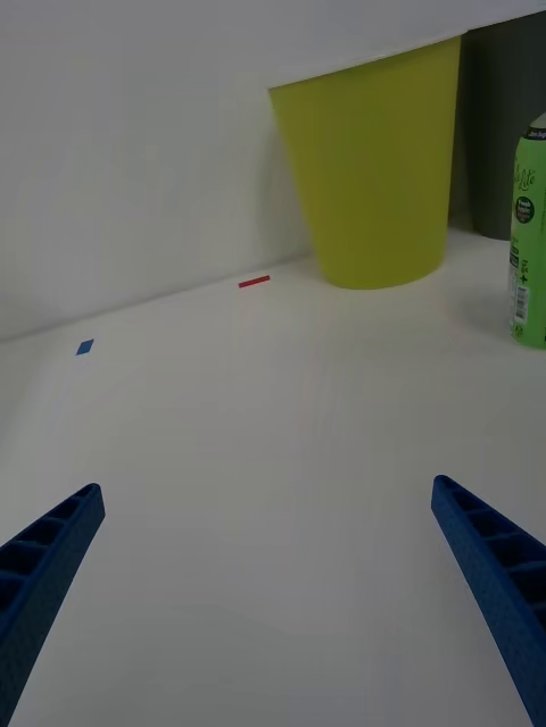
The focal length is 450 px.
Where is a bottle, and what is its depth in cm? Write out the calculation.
Position in the image: (528, 241)
Edges: (527, 128), (527, 344)
Apparent size = 344 − 128 = 216 px
Real size ≈ 16.3 cm
Depth = focal length × real size ÷ apparent size = 450 × 16.3 ÷ 216 = 34.0 cm
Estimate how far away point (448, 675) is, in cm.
18.6
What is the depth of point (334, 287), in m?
0.559
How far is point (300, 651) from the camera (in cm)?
21.1
